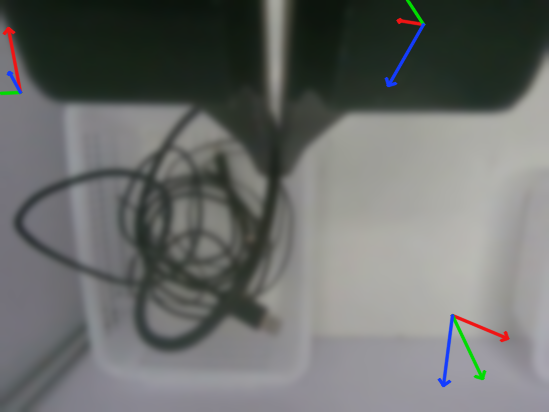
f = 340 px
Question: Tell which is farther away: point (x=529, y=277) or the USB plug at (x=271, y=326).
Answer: point (x=529, y=277)

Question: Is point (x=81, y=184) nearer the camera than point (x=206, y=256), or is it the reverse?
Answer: point (x=81, y=184)

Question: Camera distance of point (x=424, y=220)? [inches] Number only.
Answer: 18.2

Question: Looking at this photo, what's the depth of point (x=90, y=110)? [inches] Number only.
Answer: 14.3

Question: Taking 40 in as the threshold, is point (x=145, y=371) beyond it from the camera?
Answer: No

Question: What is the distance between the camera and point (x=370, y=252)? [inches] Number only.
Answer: 18.7

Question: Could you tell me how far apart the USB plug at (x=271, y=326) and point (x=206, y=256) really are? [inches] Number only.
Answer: 12.9

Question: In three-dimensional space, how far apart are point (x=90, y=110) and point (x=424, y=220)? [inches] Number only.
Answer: 17.3

